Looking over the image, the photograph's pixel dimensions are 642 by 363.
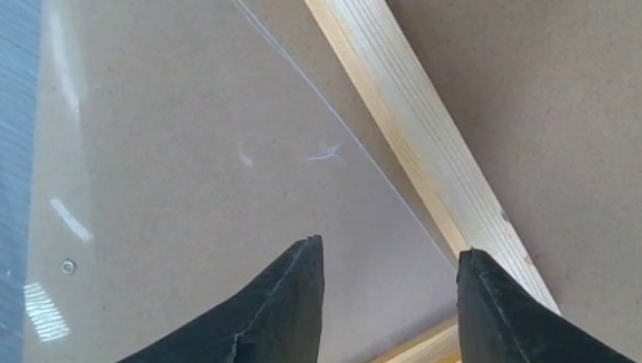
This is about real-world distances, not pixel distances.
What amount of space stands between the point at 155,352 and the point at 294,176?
5.13 inches

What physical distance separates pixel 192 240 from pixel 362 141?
0.065 metres

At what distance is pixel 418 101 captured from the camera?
0.616 ft

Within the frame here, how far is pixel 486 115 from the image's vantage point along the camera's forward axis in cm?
20.7

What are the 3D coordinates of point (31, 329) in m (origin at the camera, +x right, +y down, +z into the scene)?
(-0.098, 0.051, 0.240)

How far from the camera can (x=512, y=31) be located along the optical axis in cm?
20.1

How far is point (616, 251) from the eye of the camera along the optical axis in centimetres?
21.2

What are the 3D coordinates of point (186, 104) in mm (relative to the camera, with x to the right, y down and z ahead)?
(-41, -24, 216)

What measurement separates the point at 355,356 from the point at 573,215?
0.287ft

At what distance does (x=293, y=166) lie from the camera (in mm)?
217

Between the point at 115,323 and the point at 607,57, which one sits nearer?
the point at 607,57

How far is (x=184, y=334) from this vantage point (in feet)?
0.318

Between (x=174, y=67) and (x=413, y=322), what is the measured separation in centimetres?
11.3

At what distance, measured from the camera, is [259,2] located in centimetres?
20.7

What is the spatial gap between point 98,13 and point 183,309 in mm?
99

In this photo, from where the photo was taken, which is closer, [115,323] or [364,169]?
[364,169]

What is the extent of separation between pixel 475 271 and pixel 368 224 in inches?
3.89

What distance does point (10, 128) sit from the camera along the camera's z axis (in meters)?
0.228

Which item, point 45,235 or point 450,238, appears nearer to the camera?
point 450,238

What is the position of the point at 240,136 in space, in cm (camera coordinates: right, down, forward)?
(-2.5, -1.4, 21.6)

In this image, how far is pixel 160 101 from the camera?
217 millimetres
